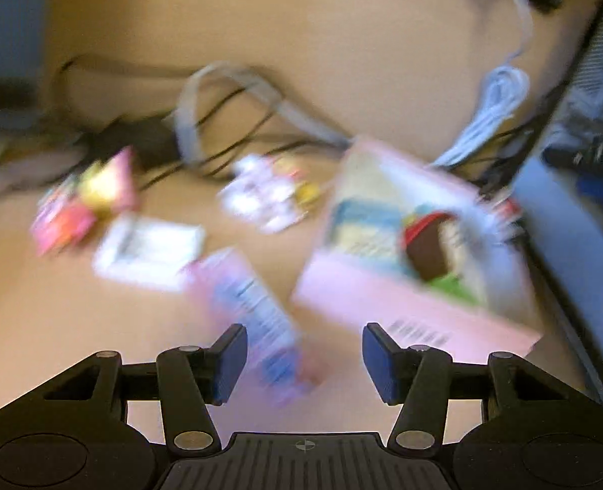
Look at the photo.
What is the depth value of the spot at pixel <116, 378>, in inches? Tell me briefly.
3.0 inches.
I want the one farther from the camera, the spot at pixel <319, 100> or the spot at pixel <466, 159>. Answer in a sentence.
That would be the spot at pixel <466, 159>.
How much farther than the spot at pixel <247, 442> is the spot at pixel <586, 98> from the camera, in inches? Answer in a sentence.
It's 9.7 inches farther away.
In the actual world, the spot at pixel <116, 378> is how far from the spot at pixel <304, 33>, in inches? Tell me briefly.
Approximately 13.7 inches.
What's the camera depth reading for the spot at pixel <304, 33>, in inches? Answer in a sentence.
I'd estimate 12.9 inches.
